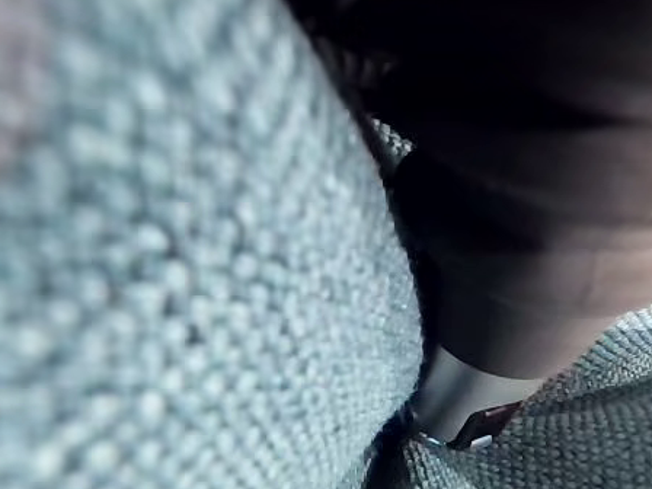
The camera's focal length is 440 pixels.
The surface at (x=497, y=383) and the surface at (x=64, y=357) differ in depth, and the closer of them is the surface at (x=64, y=357).
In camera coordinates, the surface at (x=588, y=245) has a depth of 6 centimetres.
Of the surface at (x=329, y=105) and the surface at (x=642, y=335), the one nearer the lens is the surface at (x=329, y=105).
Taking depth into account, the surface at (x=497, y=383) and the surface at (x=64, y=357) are 6 centimetres apart.
